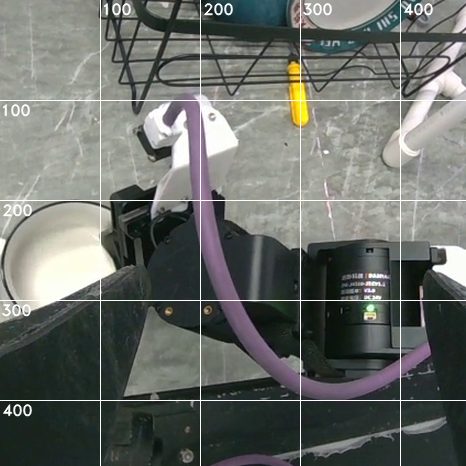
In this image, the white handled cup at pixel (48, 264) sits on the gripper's left.
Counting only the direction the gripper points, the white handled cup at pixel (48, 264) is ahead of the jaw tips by 144mm.
